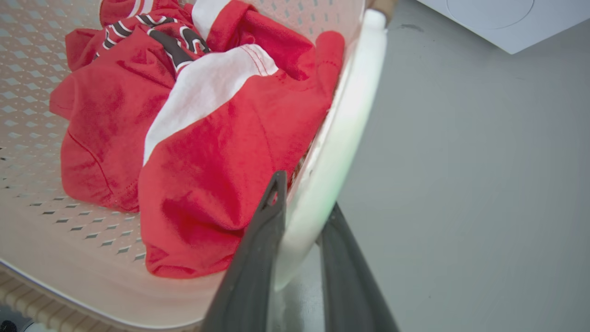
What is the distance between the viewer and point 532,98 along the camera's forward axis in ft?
1.44

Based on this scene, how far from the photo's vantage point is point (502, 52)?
0.44 m

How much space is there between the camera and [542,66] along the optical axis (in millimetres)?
437

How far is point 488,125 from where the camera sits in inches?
17.20

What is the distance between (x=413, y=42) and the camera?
43.8 cm

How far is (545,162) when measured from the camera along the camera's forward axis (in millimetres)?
432

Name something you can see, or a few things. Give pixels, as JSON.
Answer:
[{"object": "grey floor", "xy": [484, 184]}]

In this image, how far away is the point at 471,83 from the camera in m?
0.44

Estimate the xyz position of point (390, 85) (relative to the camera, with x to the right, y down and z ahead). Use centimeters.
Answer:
(18.8, -14.9, 43.1)

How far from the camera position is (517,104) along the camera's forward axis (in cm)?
43.7
